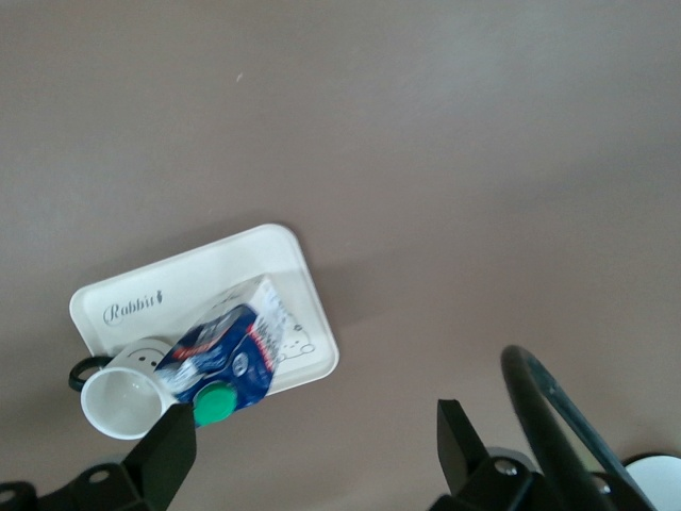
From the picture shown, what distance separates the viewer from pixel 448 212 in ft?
1.68

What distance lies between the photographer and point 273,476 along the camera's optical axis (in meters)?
0.61

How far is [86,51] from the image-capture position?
1.489 ft

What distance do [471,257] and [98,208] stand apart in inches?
18.47

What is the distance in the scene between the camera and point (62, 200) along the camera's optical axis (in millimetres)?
497

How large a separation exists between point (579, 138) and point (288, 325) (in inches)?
16.82

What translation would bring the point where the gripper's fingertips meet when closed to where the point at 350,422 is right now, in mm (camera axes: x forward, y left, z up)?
(426, -22, -177)

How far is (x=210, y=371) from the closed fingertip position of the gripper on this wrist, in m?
0.23

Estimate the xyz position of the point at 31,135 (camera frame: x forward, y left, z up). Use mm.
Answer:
(476, 364, 142)

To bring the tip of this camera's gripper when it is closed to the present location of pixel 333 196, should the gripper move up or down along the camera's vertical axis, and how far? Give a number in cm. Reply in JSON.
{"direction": "up", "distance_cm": 13.4}

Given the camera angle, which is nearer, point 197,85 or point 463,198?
point 197,85

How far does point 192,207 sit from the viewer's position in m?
0.50

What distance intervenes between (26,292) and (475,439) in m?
0.60

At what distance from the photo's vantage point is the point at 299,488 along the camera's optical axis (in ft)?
2.03

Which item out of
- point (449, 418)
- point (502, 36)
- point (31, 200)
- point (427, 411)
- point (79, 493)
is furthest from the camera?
point (427, 411)

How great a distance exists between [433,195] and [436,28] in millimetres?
187

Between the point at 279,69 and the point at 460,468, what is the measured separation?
453 millimetres

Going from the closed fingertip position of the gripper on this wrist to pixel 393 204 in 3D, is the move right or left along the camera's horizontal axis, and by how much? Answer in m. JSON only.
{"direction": "right", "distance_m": 0.072}

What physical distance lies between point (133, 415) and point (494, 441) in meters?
0.50

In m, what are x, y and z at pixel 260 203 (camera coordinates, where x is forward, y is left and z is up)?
(0.503, 0.101, 0.065)

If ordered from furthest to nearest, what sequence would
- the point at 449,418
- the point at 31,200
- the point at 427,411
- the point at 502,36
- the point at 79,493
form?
1. the point at 427,411
2. the point at 31,200
3. the point at 502,36
4. the point at 449,418
5. the point at 79,493

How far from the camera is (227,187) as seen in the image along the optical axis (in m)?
0.50

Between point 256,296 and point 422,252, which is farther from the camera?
point 422,252

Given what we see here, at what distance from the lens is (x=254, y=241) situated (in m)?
0.51

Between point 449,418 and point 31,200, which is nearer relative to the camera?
point 449,418

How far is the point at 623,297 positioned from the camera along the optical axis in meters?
0.55

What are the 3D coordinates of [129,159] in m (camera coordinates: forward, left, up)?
(0.486, 0.254, 0.116)
